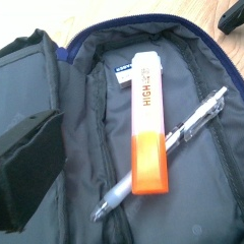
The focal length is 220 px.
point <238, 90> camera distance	17 centimeters
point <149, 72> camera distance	18 centimeters
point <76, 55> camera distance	21 centimeters
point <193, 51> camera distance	20 centimeters
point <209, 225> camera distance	15 centimeters
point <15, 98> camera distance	19 centimeters
